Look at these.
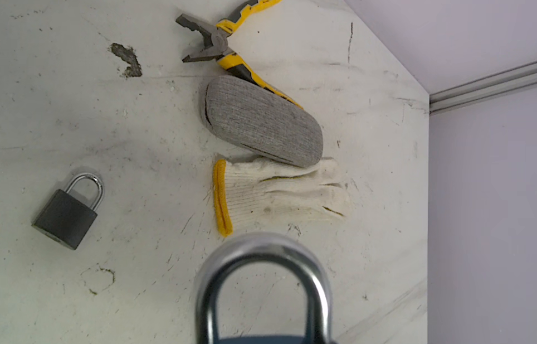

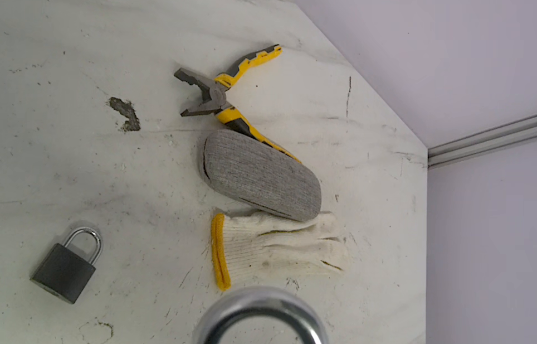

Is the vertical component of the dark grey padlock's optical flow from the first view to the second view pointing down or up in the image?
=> Down.
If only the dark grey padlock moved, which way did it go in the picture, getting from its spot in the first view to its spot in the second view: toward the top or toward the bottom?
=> Toward the bottom.
